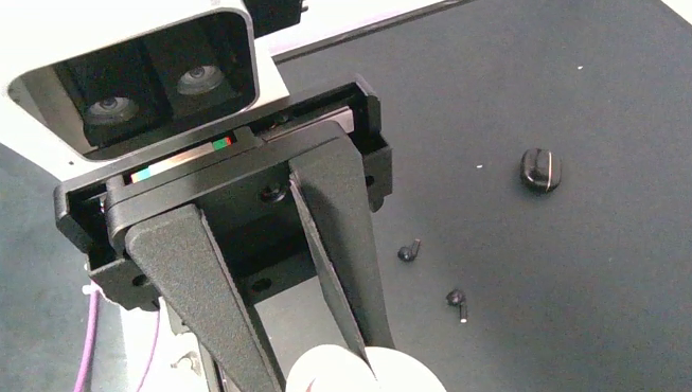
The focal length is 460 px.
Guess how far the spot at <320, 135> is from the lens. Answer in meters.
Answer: Along the camera's viewing axis, the spot at <320, 135> is 0.132 m out.
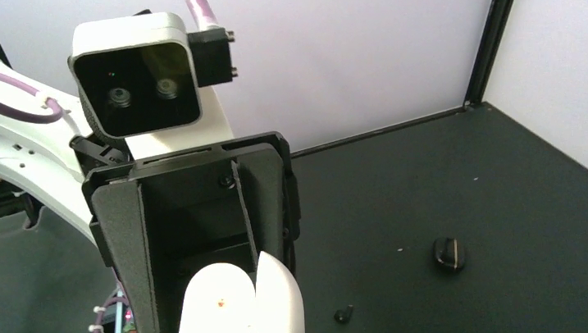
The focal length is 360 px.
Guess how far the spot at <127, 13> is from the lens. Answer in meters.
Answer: Along the camera's viewing axis, the spot at <127, 13> is 0.544 m out.
